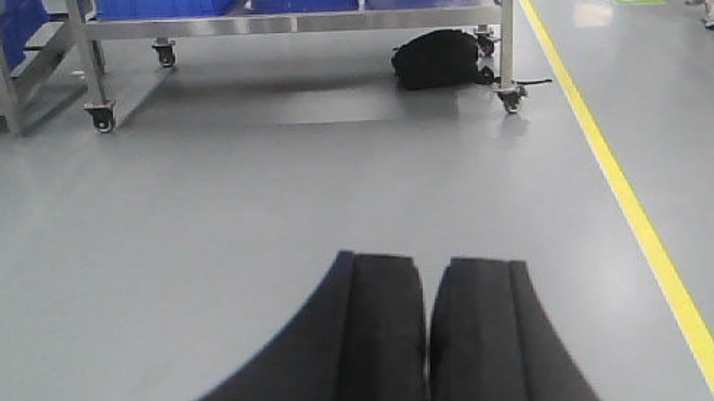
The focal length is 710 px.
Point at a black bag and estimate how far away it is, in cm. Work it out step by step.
Pixel: (442, 58)
Endpoints: (393, 62), (478, 56)
Size in the image = √((478 − 393)² + (62 − 56)²) = 85 px
Actual size ≈ 32.4 cm
Distance from the camera = focal length × actual size ÷ size in the image = 710 × 32.4 ÷ 85 = 270.6 cm
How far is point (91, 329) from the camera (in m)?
1.502
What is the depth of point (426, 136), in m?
2.317
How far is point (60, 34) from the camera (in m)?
2.703
